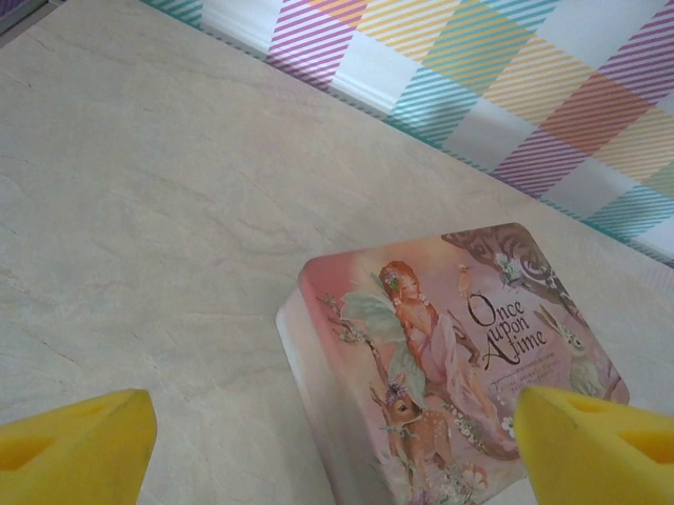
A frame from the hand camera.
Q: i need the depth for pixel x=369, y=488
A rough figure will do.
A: Looks like 0.25 m.
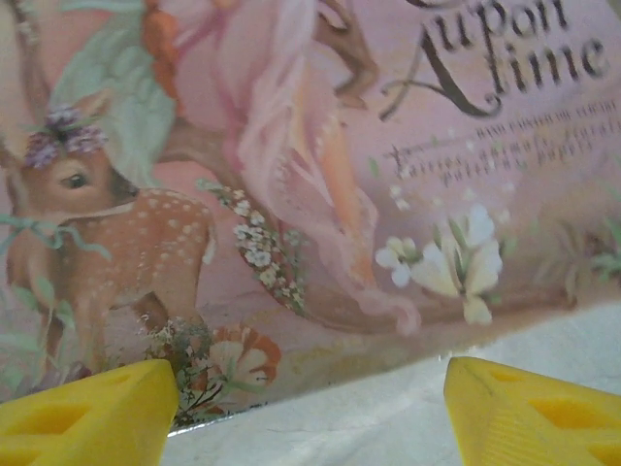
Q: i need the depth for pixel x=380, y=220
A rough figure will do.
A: Looks like 0.10 m.
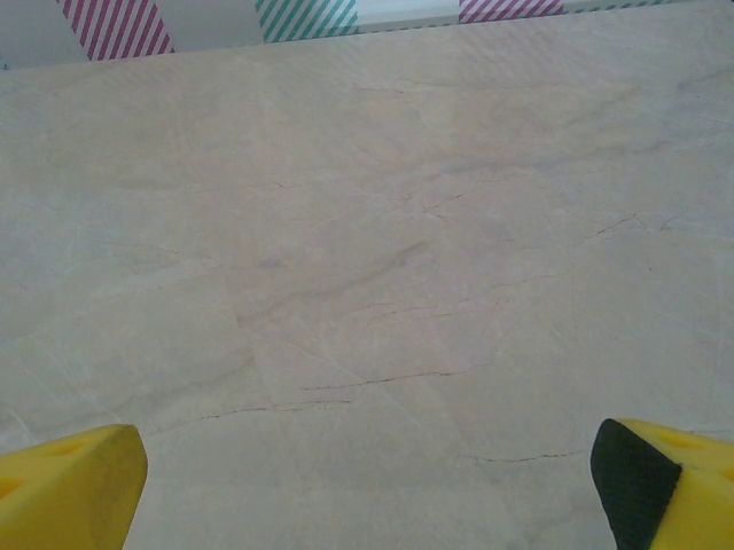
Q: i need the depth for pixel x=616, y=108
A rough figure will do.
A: Looks like 0.27 m.
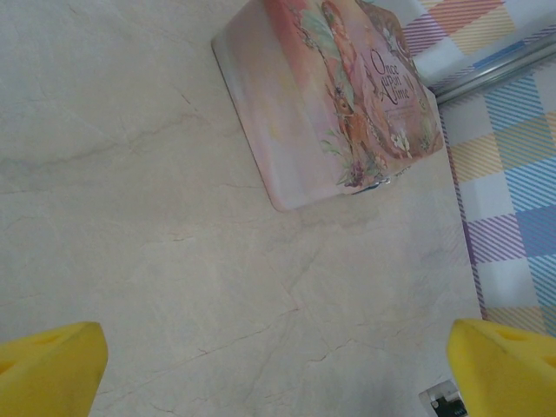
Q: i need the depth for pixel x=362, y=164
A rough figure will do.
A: Looks like 0.27 m.
